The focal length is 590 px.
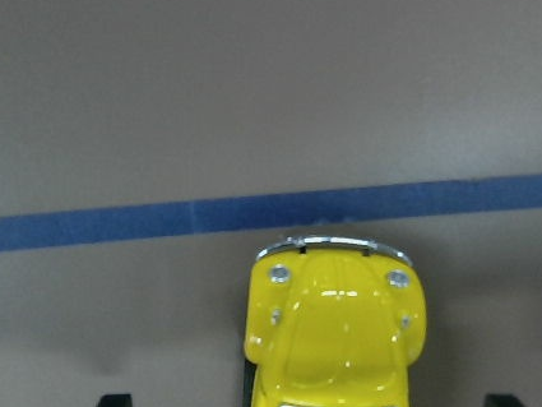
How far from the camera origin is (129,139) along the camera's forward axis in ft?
0.533

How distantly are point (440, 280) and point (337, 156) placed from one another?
0.161 feet

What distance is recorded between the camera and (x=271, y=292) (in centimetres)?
15.6

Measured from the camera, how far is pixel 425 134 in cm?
16.8

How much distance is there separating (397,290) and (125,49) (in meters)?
0.097

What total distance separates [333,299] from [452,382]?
0.191ft

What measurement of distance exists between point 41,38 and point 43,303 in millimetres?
74

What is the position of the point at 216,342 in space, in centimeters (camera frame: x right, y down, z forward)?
(-1.6, 4.1, 17.6)

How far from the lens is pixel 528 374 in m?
0.185

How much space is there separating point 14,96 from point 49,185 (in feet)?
0.084

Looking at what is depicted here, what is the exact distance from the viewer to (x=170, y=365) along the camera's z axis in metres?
0.176

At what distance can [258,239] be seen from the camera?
17.1 cm

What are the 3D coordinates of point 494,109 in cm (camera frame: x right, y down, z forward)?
(6.3, -2.7, 16.8)

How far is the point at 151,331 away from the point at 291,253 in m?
0.049

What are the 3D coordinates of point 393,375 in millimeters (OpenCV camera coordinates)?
(31, 44, 152)

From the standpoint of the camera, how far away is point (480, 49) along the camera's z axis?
0.542 feet

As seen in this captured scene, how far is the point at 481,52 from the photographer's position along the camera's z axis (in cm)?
16.5

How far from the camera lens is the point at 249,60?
16.1cm
